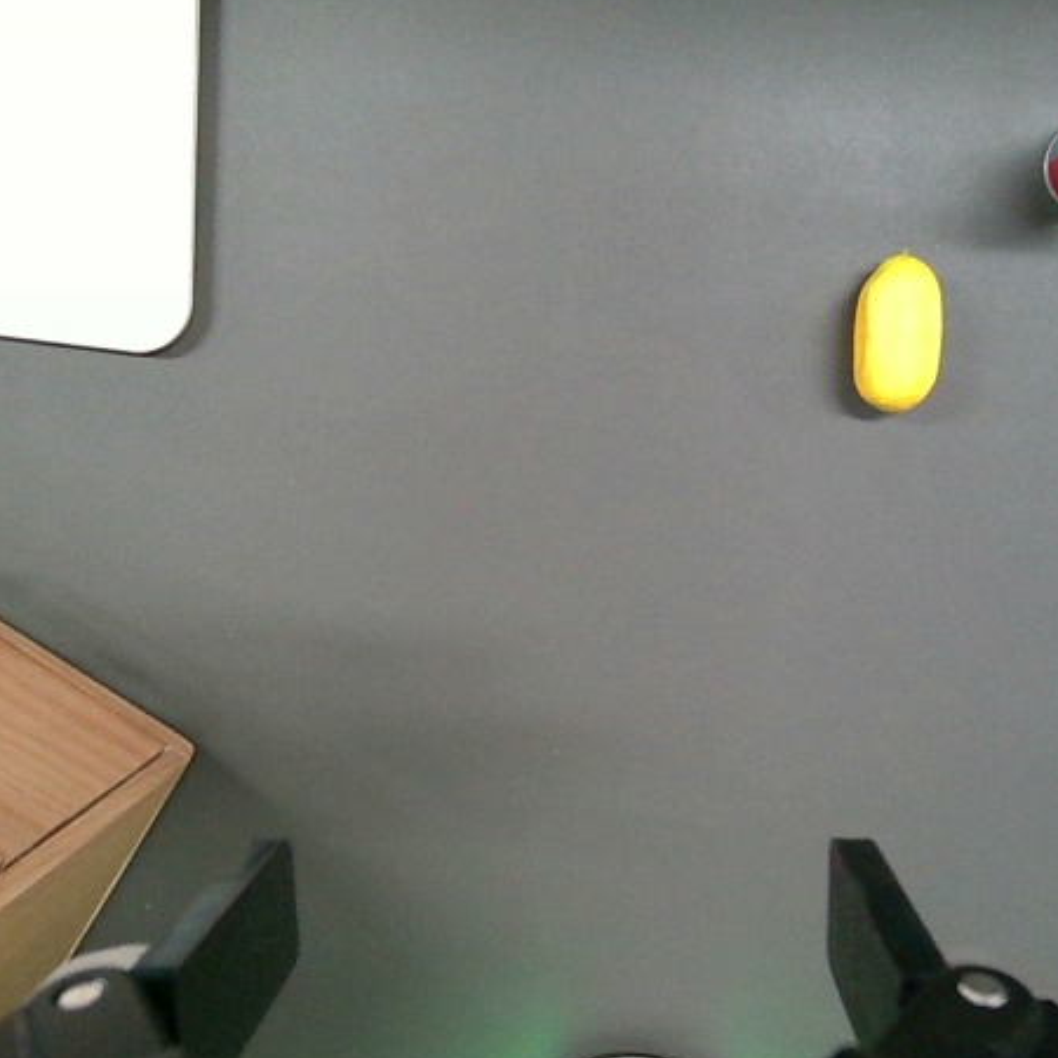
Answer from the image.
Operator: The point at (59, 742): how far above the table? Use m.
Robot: 0.075
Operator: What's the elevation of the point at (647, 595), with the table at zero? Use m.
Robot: 0.000
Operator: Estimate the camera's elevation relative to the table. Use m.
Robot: 0.562
